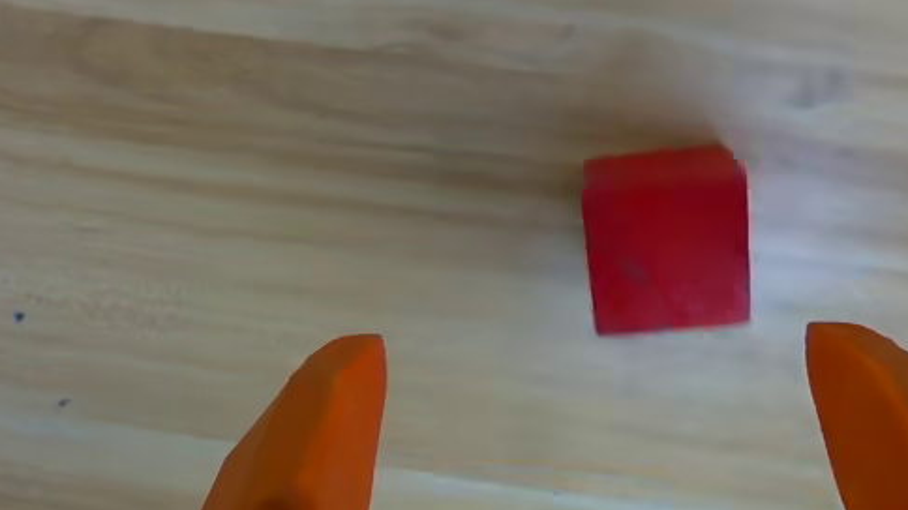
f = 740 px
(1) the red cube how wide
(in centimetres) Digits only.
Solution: 3.9
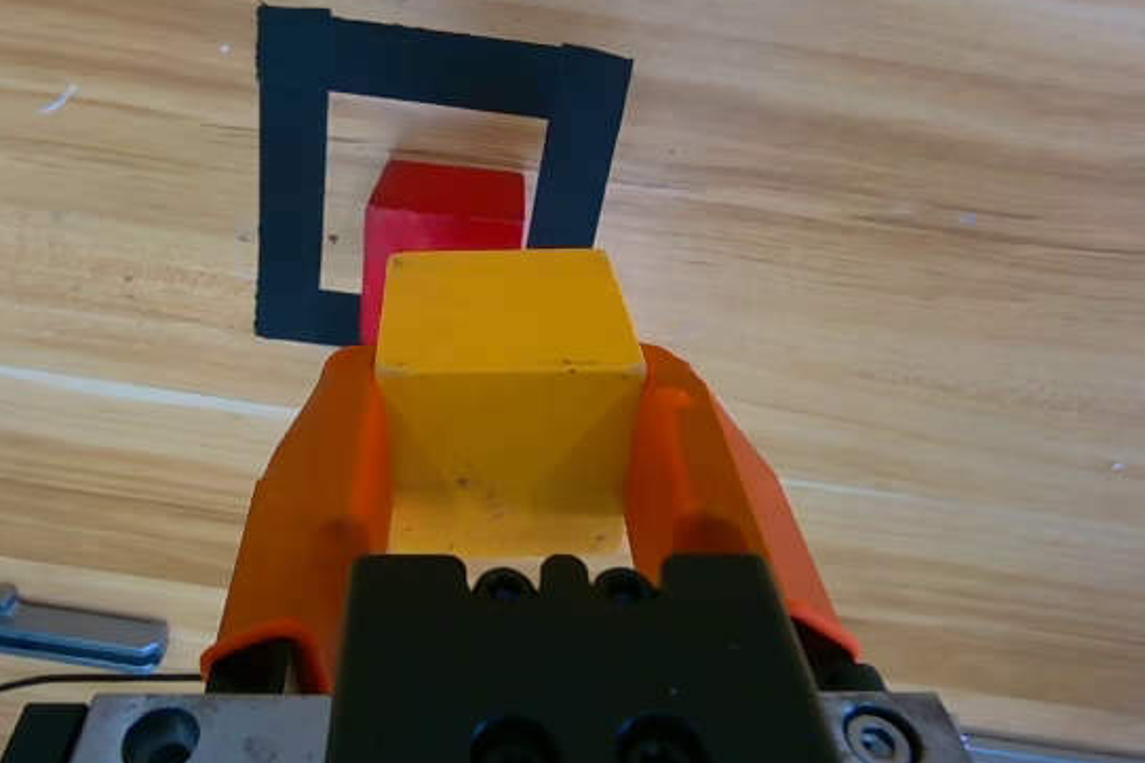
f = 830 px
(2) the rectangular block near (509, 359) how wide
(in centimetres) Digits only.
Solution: 3.9
